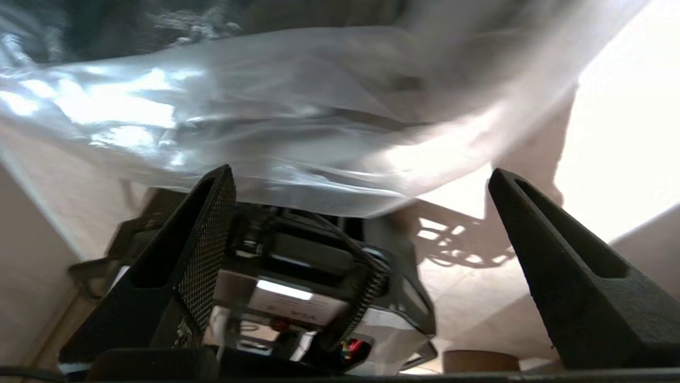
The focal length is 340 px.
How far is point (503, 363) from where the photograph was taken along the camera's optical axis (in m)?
1.142

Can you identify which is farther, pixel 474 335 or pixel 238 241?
pixel 474 335

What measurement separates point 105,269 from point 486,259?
2.251ft

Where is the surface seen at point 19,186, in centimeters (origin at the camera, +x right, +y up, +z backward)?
(-67.7, 1.2, -71.6)

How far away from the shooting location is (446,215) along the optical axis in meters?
0.631

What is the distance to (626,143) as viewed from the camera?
46.2 cm

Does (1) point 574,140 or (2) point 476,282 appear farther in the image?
(2) point 476,282

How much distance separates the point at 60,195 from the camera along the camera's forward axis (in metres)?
0.724

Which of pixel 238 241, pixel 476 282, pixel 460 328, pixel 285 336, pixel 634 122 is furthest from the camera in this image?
pixel 460 328

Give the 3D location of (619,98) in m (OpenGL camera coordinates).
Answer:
(0.346, 0.116, -0.412)

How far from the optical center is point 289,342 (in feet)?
1.855

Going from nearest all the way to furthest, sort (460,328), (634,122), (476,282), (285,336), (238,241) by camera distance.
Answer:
(238,241)
(634,122)
(285,336)
(476,282)
(460,328)

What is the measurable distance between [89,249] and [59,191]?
0.244m

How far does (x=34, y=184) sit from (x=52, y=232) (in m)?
0.177

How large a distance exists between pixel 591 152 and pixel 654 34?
0.560ft

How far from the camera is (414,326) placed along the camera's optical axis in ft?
1.351

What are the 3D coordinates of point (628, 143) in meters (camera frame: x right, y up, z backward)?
(0.400, 0.067, -0.461)

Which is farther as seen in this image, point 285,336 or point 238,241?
point 285,336

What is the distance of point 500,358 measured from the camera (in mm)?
1160

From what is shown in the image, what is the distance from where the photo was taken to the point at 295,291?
1.177 ft

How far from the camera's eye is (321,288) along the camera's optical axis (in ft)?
1.190

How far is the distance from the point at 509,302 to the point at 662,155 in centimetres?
52.9

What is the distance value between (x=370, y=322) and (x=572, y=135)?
0.373 metres
